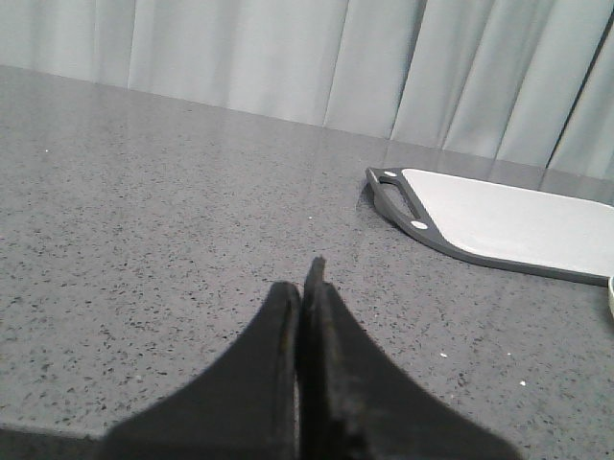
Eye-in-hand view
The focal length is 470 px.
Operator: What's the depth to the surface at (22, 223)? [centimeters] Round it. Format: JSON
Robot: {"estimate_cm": 32}
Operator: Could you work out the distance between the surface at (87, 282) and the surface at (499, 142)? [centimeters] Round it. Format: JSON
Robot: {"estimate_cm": 72}
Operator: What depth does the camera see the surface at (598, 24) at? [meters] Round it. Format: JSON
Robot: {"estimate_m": 0.73}
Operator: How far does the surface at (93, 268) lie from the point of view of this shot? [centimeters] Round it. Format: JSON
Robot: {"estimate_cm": 28}
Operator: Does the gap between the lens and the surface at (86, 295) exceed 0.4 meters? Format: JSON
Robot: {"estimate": false}
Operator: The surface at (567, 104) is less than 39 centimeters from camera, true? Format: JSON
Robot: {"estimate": false}
